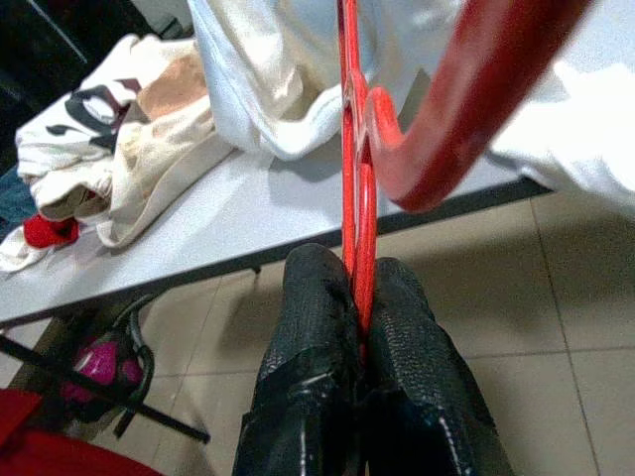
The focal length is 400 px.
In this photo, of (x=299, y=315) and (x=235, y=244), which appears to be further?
(x=235, y=244)

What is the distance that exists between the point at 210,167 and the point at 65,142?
195 mm

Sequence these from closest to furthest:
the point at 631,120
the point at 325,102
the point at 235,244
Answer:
the point at 631,120, the point at 325,102, the point at 235,244

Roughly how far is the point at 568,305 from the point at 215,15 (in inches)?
33.17

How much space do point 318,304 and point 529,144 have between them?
0.180 metres

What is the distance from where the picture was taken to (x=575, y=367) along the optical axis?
738 millimetres

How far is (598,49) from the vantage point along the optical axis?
0.740 feet

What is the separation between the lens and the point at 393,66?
0.741 ft

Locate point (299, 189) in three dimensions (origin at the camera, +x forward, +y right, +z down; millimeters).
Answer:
(296, -14, -32)

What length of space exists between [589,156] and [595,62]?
2.94 inches

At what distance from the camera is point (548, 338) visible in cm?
78.7

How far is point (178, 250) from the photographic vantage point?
0.345 meters

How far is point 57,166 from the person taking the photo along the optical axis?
47.6 centimetres

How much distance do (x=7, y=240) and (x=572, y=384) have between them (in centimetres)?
95.7

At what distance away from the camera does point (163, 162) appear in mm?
411

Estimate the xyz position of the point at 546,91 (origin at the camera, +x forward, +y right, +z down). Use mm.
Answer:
(208, 120, -74)

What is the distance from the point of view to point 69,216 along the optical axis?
48.4cm

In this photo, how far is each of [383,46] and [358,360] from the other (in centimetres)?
20.0

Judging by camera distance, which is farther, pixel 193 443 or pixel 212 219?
pixel 193 443

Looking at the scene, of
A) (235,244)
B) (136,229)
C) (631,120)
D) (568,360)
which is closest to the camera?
(631,120)

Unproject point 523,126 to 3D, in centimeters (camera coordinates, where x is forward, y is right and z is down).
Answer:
(20.8, 10.7, -5.6)

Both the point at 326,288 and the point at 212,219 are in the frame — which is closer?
the point at 326,288

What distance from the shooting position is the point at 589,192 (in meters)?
0.185
